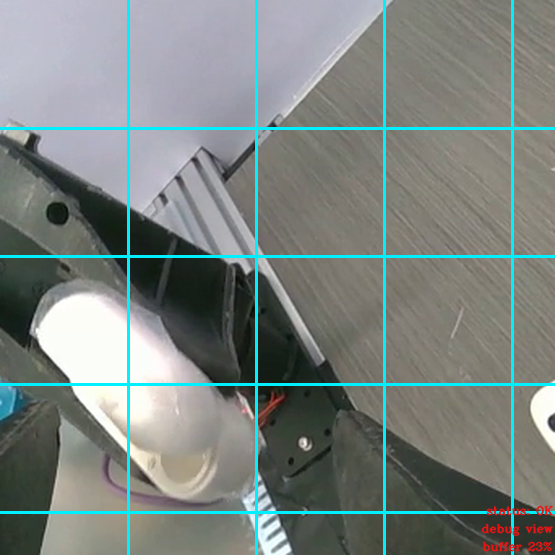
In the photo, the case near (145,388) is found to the left of the gripper.
